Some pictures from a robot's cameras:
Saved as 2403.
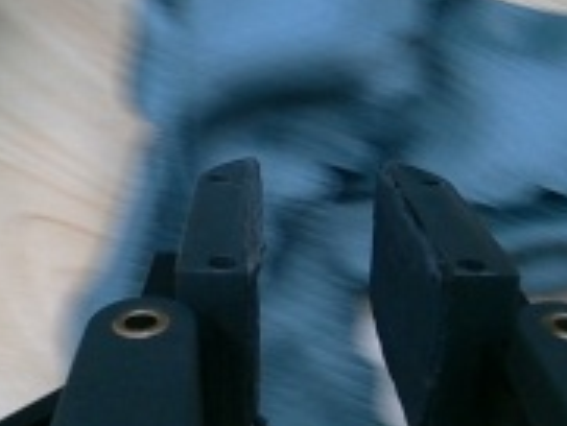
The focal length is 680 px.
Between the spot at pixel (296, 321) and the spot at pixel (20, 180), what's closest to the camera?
The spot at pixel (296, 321)
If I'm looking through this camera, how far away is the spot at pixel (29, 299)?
14.9 centimetres
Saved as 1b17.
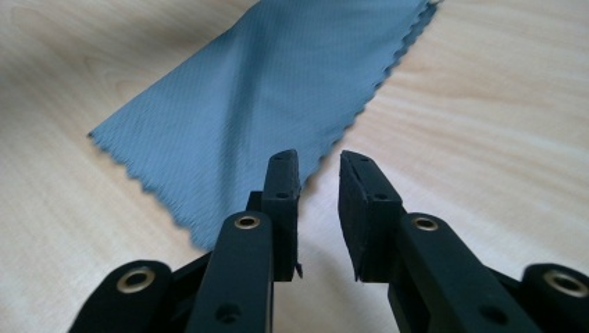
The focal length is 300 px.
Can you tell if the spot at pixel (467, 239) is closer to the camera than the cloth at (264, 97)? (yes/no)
Yes
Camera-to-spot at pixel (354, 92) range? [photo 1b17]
18.0 centimetres
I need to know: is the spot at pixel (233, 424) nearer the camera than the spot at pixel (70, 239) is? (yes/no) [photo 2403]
Yes
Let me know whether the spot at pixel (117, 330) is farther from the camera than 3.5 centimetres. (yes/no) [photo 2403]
Yes
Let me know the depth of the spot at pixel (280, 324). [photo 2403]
12.8 centimetres
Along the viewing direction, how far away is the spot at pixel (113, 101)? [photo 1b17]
18.9 centimetres
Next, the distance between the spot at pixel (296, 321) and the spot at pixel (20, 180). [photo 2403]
8.5 centimetres
